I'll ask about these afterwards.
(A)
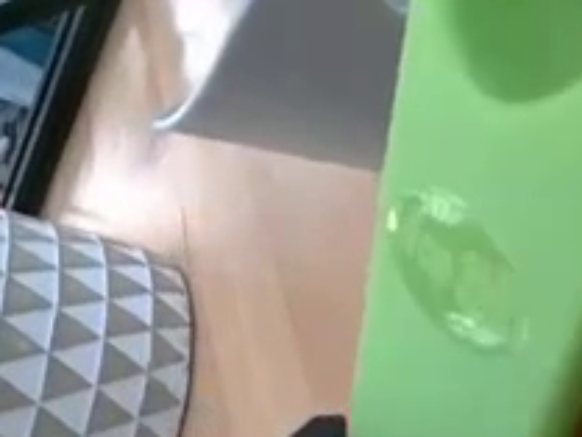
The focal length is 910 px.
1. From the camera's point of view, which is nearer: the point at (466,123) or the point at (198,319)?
The point at (466,123)
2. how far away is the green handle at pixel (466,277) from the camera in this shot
2.9 inches
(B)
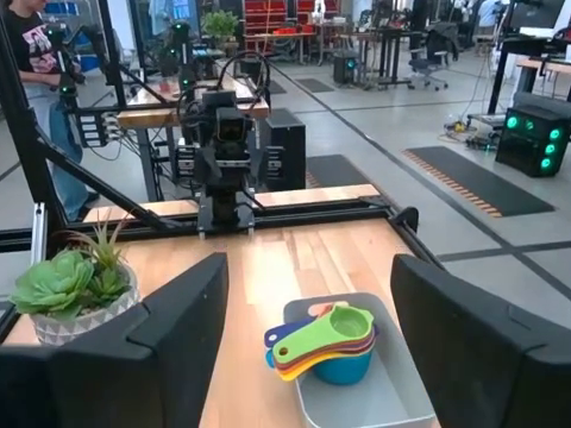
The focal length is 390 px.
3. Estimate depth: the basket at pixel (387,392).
19.2 inches
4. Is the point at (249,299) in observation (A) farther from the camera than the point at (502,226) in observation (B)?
No
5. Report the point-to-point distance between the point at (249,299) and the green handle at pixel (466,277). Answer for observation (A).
9.5 inches
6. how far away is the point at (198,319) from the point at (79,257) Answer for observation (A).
1.9 inches
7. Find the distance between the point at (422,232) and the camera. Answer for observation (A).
3.2 inches
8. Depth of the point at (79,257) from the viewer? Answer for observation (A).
13.7 inches
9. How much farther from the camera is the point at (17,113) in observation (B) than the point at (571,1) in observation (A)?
23.9 inches
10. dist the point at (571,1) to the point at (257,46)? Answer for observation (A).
2.5 inches
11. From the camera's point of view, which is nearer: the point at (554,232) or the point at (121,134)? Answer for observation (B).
The point at (121,134)
